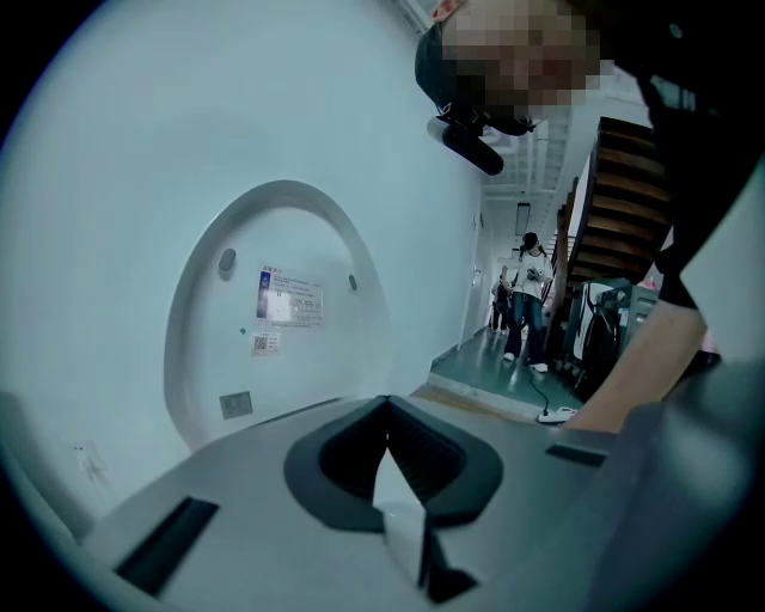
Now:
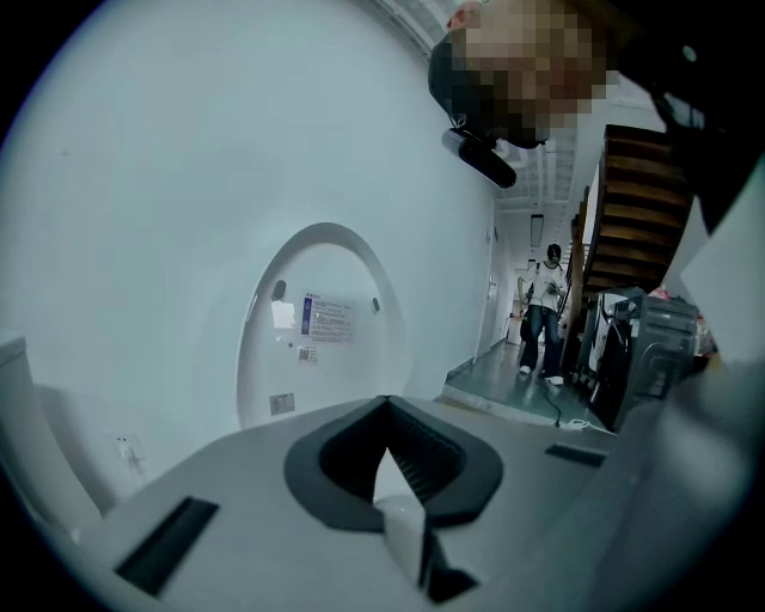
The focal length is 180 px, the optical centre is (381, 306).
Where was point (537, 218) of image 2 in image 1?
[523, 206]
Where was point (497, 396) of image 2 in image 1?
[482, 383]
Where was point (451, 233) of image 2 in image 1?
[437, 213]
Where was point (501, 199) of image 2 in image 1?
[488, 185]
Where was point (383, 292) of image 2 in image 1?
[361, 270]
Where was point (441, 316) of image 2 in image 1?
[426, 300]
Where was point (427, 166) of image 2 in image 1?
[414, 140]
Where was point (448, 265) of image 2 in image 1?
[434, 247]
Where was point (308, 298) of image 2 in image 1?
[266, 272]
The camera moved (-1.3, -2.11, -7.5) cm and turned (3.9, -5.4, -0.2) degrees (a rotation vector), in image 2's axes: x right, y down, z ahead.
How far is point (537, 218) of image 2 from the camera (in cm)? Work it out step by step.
Same point in image 1: (523, 206)
Lens distortion: too large to triangulate
Depth by eye ≈ 213.7 cm
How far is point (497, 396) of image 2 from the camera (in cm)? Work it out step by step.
Same point in image 1: (482, 383)
Lens distortion: too large to triangulate
Depth by eye ≈ 112.8 cm
